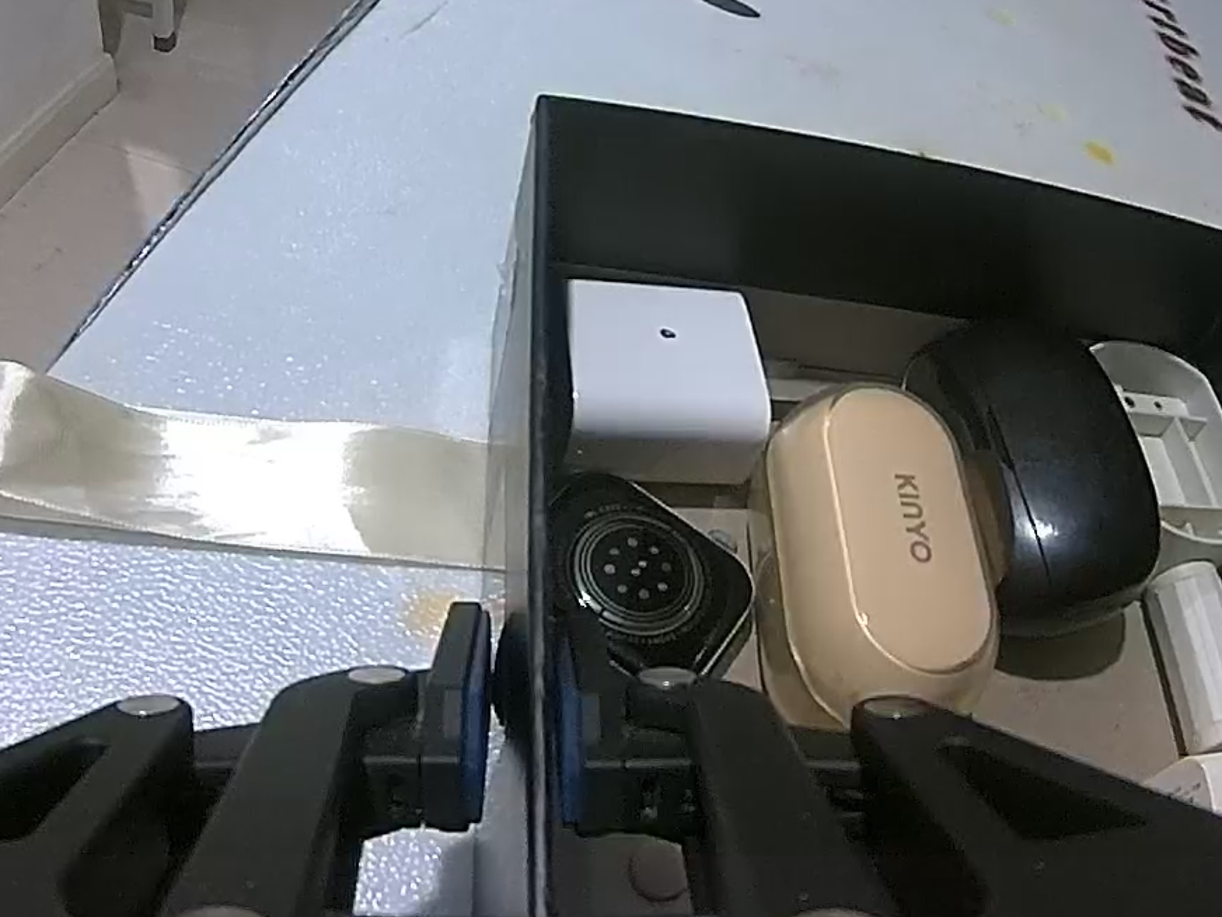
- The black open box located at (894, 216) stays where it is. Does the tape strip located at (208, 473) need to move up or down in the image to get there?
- up
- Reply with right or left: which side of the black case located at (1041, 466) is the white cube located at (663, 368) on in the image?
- left
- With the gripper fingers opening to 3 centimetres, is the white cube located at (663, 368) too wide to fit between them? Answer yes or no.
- yes
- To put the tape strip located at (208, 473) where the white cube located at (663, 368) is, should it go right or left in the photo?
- right
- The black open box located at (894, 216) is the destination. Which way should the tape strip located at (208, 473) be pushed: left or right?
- right
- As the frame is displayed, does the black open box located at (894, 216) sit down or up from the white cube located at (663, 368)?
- up
